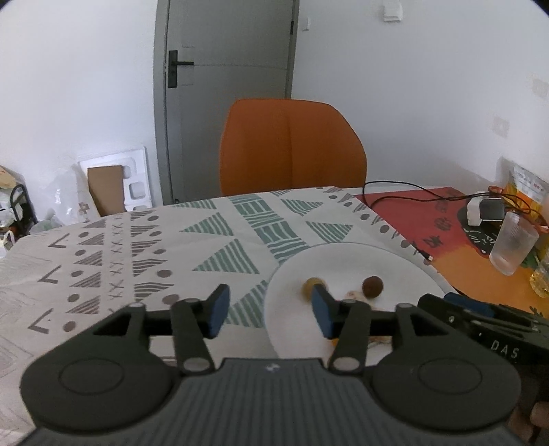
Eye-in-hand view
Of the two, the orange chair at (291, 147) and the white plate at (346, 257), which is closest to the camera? white plate
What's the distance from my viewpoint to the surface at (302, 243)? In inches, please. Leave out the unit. 13.8
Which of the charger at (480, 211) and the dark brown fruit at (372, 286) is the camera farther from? charger
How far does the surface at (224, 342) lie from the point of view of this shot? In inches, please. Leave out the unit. 8.5
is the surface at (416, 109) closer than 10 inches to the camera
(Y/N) N
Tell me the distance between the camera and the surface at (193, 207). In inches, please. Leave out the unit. 16.3
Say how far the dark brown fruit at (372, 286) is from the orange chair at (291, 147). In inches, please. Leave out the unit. 22.2
